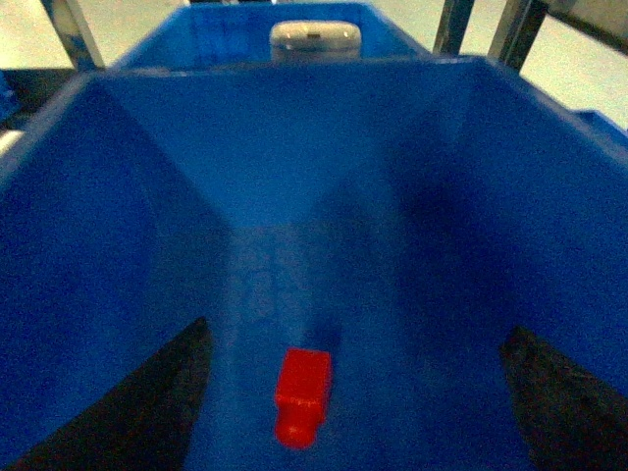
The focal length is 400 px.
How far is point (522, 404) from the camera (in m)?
0.090
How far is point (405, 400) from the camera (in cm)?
28.5
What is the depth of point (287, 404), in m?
0.230
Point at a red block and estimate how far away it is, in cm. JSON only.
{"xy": [300, 394], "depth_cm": 23.0}
